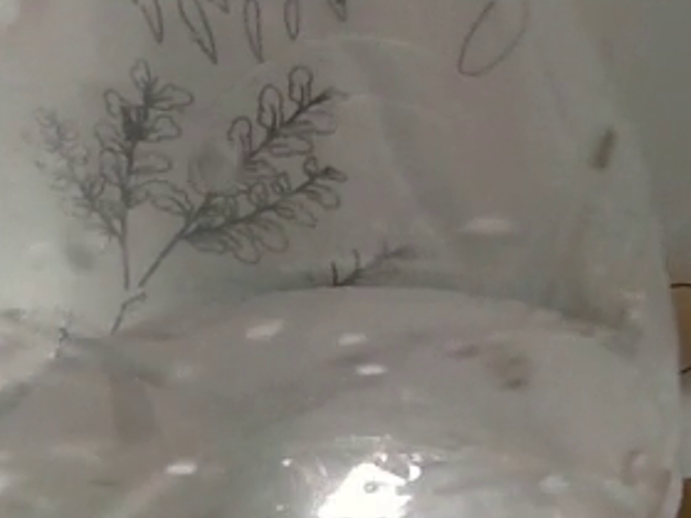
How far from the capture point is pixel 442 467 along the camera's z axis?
0.248ft

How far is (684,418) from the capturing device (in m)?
0.112

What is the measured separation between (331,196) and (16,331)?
3.8 centimetres

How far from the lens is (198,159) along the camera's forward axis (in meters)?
0.104

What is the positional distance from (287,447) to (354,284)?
34 millimetres

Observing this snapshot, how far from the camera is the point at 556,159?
0.323ft

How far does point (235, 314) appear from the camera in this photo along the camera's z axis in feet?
0.352

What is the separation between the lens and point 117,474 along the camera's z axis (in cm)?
7.1

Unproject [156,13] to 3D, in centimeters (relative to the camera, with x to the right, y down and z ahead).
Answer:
(-1.9, -2.5, 9.6)

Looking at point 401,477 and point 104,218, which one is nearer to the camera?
point 401,477

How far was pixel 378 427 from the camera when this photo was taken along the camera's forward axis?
77 millimetres

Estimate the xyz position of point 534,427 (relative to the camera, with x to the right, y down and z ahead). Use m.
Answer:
(0.015, 0.014, 0.081)

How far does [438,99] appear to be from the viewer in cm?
9.7

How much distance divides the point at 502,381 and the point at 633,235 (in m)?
0.027

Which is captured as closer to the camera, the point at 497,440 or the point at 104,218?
the point at 497,440

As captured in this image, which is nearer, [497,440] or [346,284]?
[497,440]

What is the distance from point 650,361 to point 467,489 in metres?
0.040

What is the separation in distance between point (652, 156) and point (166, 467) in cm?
5.6

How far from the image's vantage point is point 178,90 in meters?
0.100

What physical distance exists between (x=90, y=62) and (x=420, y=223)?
0.039 m

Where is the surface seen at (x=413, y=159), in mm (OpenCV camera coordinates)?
(7, -10, 101)
